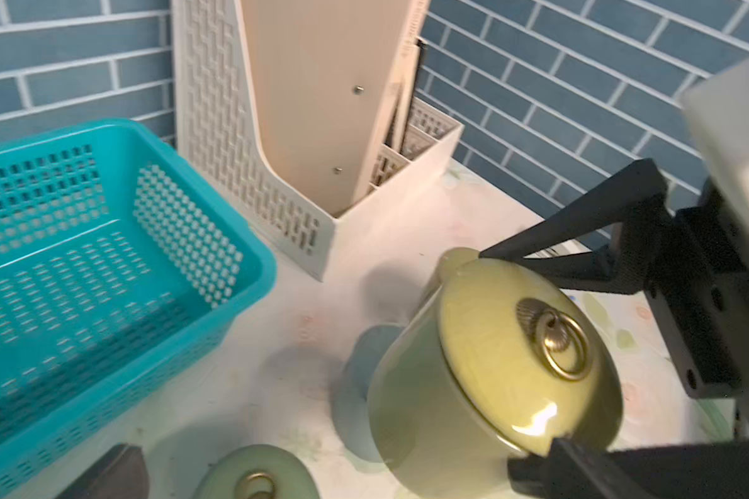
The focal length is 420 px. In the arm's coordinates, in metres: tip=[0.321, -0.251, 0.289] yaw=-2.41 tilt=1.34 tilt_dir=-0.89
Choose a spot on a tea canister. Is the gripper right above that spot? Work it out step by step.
Tea canister: pixel (461, 391)
Going straight down, the gripper lands: below the picture
Error right in the picture ~ 0.043 m
Error up in the picture ~ 0.027 m
Picture right, in the arm's axes = (cos(yaw), sin(yaw)) = (cos(-2.41), sin(-2.41)) = (-0.744, -0.668)
Picture up, in the arm's axes = (-sin(yaw), cos(yaw)) = (0.668, -0.744)
Move = error right * picture right + error up * picture up = 0.043 * (-0.744, -0.668) + 0.027 * (0.668, -0.744) = (-0.014, -0.049) m
Target = tip + move = (0.321, -0.251) + (-0.014, -0.049) = (0.307, -0.300) m
Distance to move = sqrt((-0.014)**2 + (-0.049)**2) = 0.051 m
Lined up (within 0.02 m)? 0.051 >= 0.02, so no
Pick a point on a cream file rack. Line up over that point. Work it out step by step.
Cream file rack: pixel (225, 77)
Going straight down, the gripper lands: below the picture
Error right in the picture ~ -0.102 m
Error up in the picture ~ 0.386 m
Picture right, in the arm's axes = (cos(yaw), sin(yaw)) = (cos(-2.41), sin(-2.41)) = (-0.744, -0.668)
Picture up, in the arm's axes = (-sin(yaw), cos(yaw)) = (0.668, -0.744)
Move = error right * picture right + error up * picture up = -0.102 * (-0.744, -0.668) + 0.386 * (0.668, -0.744) = (0.334, -0.219) m
Target = tip + move = (0.321, -0.251) + (0.334, -0.219) = (0.655, -0.470) m
Distance to move = sqrt(0.334**2 + (-0.219)**2) = 0.399 m
Already lined up (within 0.02 m)? 0.399 >= 0.02, so no
